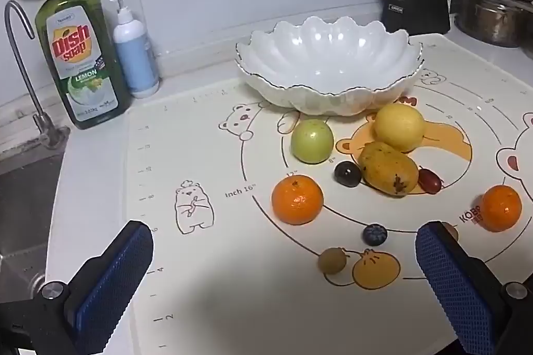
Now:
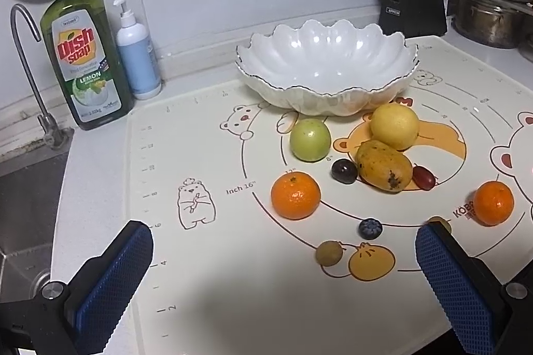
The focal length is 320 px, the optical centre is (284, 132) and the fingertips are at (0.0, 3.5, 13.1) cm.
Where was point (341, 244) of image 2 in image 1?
[344, 251]
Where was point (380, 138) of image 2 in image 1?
[384, 140]
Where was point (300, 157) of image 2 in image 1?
[302, 159]
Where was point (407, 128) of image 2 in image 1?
[412, 129]
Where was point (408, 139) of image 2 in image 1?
[414, 141]
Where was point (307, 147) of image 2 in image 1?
[309, 149]
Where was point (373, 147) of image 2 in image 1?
[378, 149]
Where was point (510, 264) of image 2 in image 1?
[517, 270]
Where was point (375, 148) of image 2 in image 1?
[380, 151]
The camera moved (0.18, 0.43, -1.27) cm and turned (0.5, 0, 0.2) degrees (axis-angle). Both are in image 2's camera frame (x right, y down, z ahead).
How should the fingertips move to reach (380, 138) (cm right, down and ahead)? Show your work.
In image 1: (384, 140)
Lens distortion: small
Without the rotation = (384, 140) rotated by (-0.5, 0, -0.2) degrees = (384, 142)
Shift in x = 384 − 380 = 4 px, too small to triangulate
Depth ≈ 36.4 cm
Right of the camera ≈ 11.3 cm
Down from the camera ≈ 0.7 cm
Offset = (right, down, depth) − fingertips = (11.3, 0.7, 36.4) − (0.0, 3.5, 13.1) = (11.3, -2.8, 23.3) cm
Between the fingers? no
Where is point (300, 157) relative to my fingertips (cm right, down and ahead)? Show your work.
In image 1: (302, 159)
Lens distortion: small
Without the rotation = (302, 159) rotated by (-0.5, 0, -0.2) degrees = (302, 162)
Shift in y = 162 − 157 = 5 px, too small to triangulate
Depth ≈ 36.5 cm
Right of the camera = (x − centre x) × depth / focal length = (300 − 284) × 36.5 / 320 = 1.8 cm
Down from the camera = (y − centre y) × depth / focal length = (157 − 132) × 36.5 / 320 = 2.9 cm
Offset = (right, down, depth) − fingertips = (1.8, 2.9, 36.5) − (0.0, 3.5, 13.1) = (1.8, -0.6, 23.4) cm
Between the fingers? no
